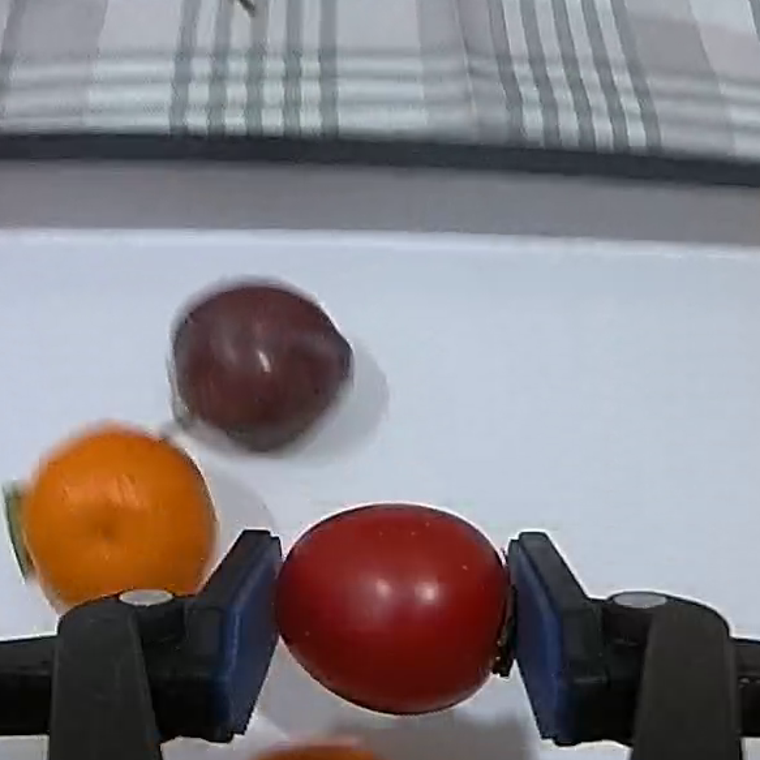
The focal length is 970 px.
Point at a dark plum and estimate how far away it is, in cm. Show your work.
Pixel: (260, 366)
Edge pixels: (175, 325), (337, 402)
Size in the image = √((337 - 175)² + (402 - 325)²) = 179 px
True size ≈ 4.1 cm
Depth = focal length · true size / size in the image = 970 · 4.1 / 179 = 22.2 cm
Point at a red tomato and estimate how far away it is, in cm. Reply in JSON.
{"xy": [390, 606], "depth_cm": 12.7}
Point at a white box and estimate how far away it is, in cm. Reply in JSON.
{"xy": [601, 249], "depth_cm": 27.7}
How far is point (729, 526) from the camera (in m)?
0.247
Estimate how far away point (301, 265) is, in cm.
26.0
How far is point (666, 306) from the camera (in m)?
0.273
